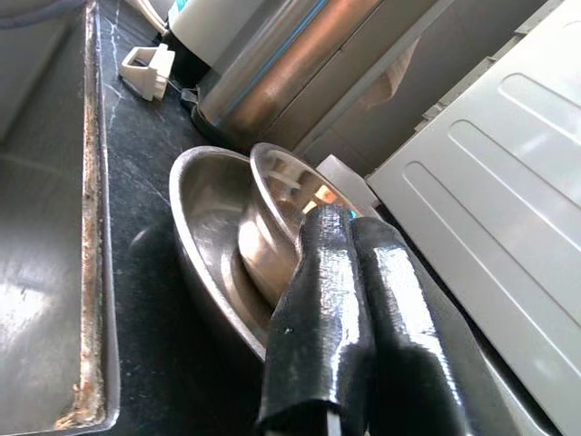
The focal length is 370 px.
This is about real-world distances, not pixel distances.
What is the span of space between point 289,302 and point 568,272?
0.439m

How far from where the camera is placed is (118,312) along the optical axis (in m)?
0.129

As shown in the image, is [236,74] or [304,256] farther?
[236,74]

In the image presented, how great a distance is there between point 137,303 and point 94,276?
2.1 centimetres

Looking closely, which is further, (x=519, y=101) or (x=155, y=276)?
(x=519, y=101)

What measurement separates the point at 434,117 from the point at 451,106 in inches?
1.14

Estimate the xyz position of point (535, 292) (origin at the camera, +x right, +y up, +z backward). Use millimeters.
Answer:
(267, -86, -395)

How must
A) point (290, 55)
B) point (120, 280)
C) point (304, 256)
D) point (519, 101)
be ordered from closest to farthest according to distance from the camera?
point (304, 256)
point (120, 280)
point (290, 55)
point (519, 101)

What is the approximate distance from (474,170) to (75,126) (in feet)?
1.499

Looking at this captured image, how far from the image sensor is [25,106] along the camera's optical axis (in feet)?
1.136

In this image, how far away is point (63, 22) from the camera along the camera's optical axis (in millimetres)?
365

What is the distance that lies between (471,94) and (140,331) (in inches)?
21.34

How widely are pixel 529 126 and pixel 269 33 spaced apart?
354 millimetres

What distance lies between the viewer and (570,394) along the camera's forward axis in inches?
14.06

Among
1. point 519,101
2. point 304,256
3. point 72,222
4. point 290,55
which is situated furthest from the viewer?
point 519,101

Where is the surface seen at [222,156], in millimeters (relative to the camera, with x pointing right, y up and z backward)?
(-41, 34, -217)

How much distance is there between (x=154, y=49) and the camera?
12.73 inches

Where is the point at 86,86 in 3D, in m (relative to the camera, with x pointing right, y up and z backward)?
(-0.139, 0.086, -0.243)

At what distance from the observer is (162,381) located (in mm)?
122

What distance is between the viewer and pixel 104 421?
0.336 ft

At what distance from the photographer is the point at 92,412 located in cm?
10.5

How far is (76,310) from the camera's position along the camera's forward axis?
0.445ft
